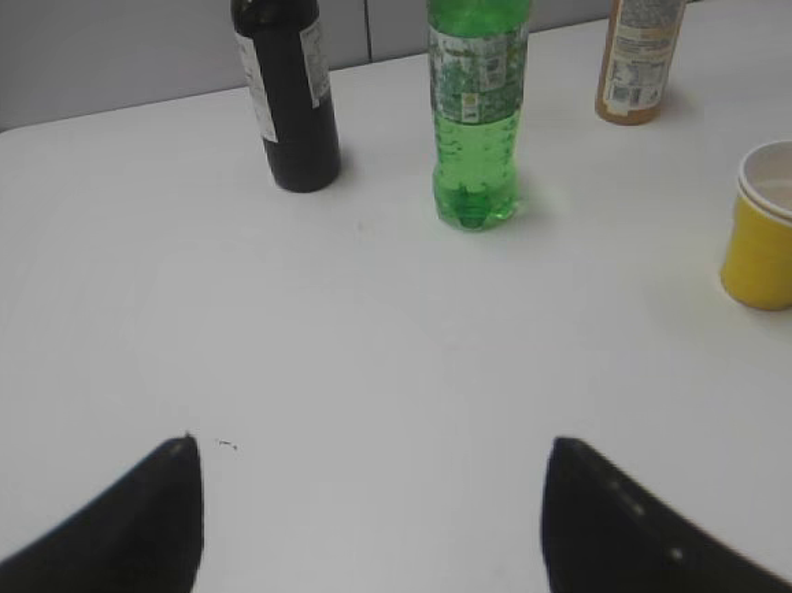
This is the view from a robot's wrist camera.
> To put the paper cup at the image centre by sliding the object itself, should it move left or right?
left
> Which is safer from a crop that removes the top part of the photo, the sprite bottle at (x=477, y=34) or the paper cup?
the paper cup
> Which side edge of the image, left or right, would the paper cup reach if pushed sideways along the longest route out?
left
> Which answer, right or left, is the true side of the gripper where the sprite bottle at (x=477, y=34) sits in the camera view?
right
